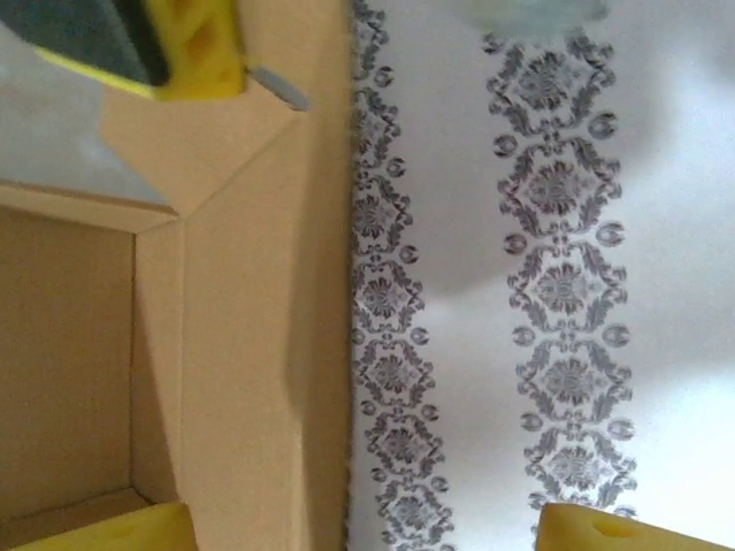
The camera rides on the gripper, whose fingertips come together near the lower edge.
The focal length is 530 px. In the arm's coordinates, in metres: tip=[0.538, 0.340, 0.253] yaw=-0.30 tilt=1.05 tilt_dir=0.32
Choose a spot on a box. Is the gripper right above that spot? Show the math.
Box: pixel (89, 370)
Going straight down, the gripper lands: left of the image
Offset right in the image: about 0.067 m
Offset up in the image: about 0.028 m
Image right, in the arm's axes = (cos(yaw), sin(yaw)) = (cos(-0.30), sin(-0.30)) = (0.955, -0.296)
Image up, in the arm's axes = (-sin(yaw), cos(yaw)) = (0.296, 0.955)
Move = offset right * image right + offset up * image up = 0.067 * (0.955, -0.296) + 0.028 * (0.296, 0.955) = (0.072, 0.007) m
Goal = tip + move = (0.538, 0.340) + (0.072, 0.007) = (0.610, 0.347) m
Distance to move = sqrt(0.072^2 + 0.007^2) = 0.072 m
Lined up (within 0.02 m)? 0.072 >= 0.02, so no
